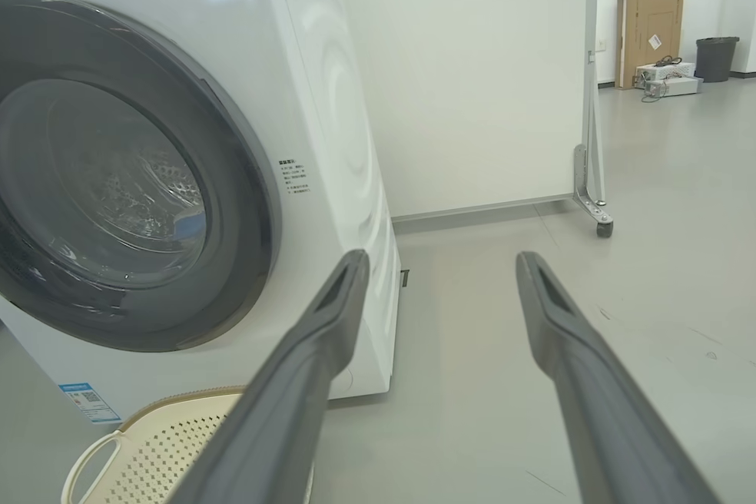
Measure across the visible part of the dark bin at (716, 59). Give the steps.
Actual size ≈ 27.3 cm
Endpoints: (716, 81), (718, 37)
Apparent size = sqrt((718 - 716)^2 + (81 - 37)^2) = 44 px
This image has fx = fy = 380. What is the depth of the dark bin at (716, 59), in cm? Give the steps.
Distance from the camera = focal length * actual size / apparent size = 380 * 27.3 / 44 = 235.8 cm
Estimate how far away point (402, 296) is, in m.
0.983
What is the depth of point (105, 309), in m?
0.529
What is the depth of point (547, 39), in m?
0.951
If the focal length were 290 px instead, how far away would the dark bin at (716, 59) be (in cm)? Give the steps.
Distance from the camera = focal length * actual size / apparent size = 290 * 27.3 / 44 = 179.9 cm
